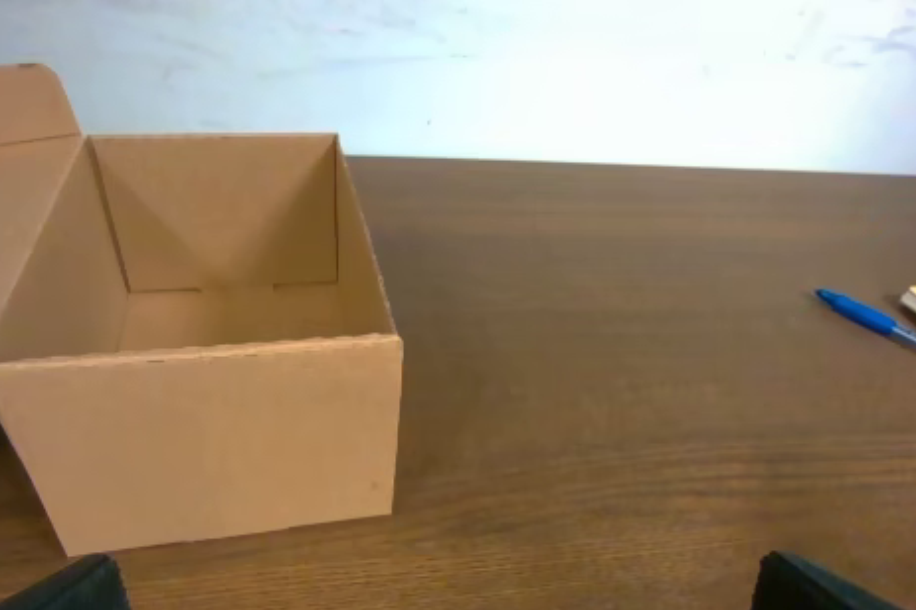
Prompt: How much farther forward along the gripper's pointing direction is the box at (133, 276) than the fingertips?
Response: About 29.9 centimeters

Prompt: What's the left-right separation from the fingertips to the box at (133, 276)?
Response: Left: 19.1 centimeters

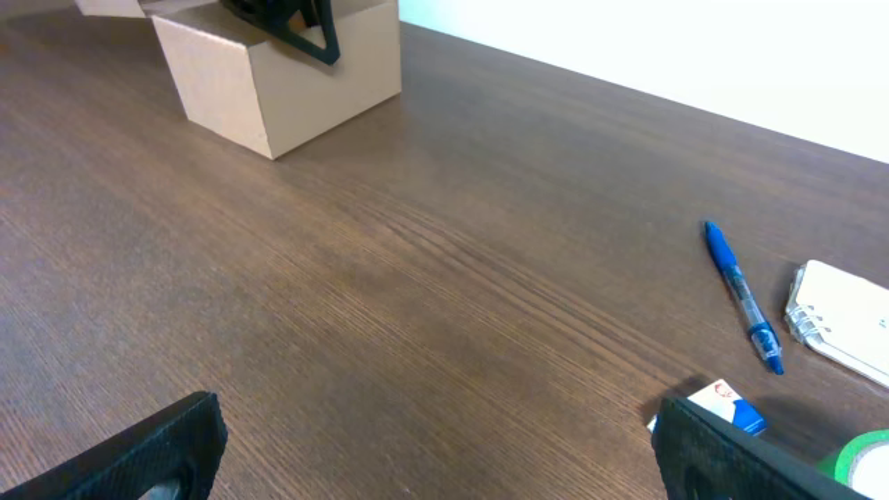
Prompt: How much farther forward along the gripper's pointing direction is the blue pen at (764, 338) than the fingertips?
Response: About 16.4 centimeters

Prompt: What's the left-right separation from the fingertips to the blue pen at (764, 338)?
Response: Right: 20.4 centimeters

